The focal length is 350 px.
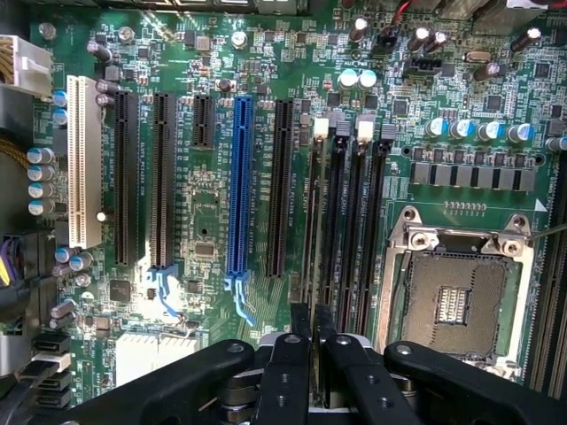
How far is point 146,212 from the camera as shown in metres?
0.191

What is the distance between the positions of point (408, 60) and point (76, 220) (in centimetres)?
18.5

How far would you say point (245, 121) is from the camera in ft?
0.564

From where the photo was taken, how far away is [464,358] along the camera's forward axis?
189mm

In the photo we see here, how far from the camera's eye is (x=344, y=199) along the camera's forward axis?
0.183 m

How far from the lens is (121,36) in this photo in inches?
6.98

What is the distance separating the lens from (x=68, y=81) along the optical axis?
0.169 meters

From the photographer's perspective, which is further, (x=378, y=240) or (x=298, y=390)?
(x=378, y=240)

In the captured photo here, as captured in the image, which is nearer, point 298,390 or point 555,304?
point 298,390

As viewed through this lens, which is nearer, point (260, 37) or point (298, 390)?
point (298, 390)

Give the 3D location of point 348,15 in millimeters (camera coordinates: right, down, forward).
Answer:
(33, -100, 172)

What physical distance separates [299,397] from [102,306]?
0.164 metres

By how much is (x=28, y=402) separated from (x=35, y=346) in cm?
3.2

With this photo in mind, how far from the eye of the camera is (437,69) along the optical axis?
0.538ft

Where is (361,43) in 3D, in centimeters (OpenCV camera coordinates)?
(4.0, -8.7, 17.4)

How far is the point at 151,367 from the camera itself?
0.193 metres

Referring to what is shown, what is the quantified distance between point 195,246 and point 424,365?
0.133 m
